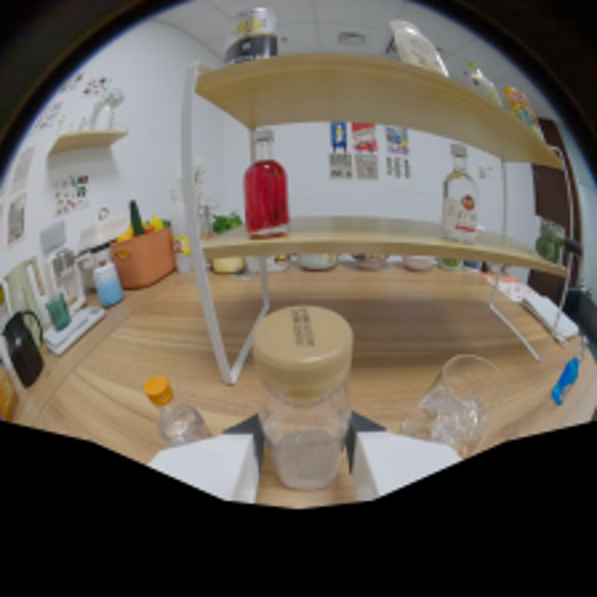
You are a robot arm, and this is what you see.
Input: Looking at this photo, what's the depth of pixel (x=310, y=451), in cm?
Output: 9 centimeters.
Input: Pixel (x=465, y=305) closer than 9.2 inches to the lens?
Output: No.
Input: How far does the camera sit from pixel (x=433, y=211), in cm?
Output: 174 centimeters.
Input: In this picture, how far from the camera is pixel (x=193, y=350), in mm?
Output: 314 millimeters.
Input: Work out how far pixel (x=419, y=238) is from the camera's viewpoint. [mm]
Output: 179 millimeters.
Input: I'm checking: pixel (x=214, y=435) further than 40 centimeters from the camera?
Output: No.
